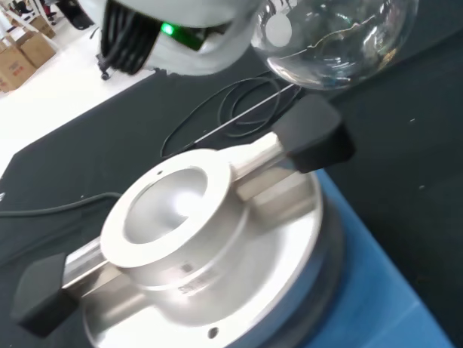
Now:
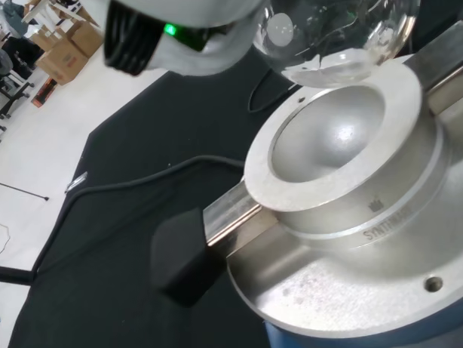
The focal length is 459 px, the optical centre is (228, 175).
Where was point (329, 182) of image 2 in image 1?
[155, 246]
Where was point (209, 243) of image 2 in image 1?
[63, 286]
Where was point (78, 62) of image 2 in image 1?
[24, 71]
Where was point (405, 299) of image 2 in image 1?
[194, 342]
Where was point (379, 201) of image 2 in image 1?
[188, 265]
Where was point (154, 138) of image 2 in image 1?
[74, 168]
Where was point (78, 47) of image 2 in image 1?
[26, 56]
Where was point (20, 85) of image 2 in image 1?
out of view
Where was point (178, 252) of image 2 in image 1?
[38, 291]
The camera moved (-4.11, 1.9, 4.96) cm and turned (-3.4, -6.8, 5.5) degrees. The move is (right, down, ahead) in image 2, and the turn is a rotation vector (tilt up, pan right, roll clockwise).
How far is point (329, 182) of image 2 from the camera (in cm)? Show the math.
In image 1: (155, 246)
Lens distortion: small
Without the rotation = (155, 246) rotated by (3.4, 6.8, -5.5) degrees = (216, 222)
Disparity in x = 216 − 329 = -113 px
Pixels from centre = 216 − 228 = -12 px
Depth = (focal length × move right − pixels from centre × move ahead) ÷ disparity = (459 × (-4.11) − (-12) × 4.96) ÷ (-113) = (-1886.49 − (-59.52)) ÷ (-113) = -1826.97 ÷ (-113) = 16.2 cm
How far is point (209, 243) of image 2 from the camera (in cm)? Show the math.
In image 1: (63, 286)
Lens distortion: small
Without the rotation = (63, 286) rotated by (3.4, 6.8, -5.5) degrees = (133, 266)
Disparity in x = 133 − 209 = -76 px
Pixels from centre = 133 − 228 = -95 px
Depth = (focal length × move right − pixels from centre × move ahead) ÷ disparity = (459 × (-4.11) − (-95) × 4.96) ÷ (-76) = (-1886.49 − (-471.2)) ÷ (-76) = -1415.29 ÷ (-76) = 18.6 cm
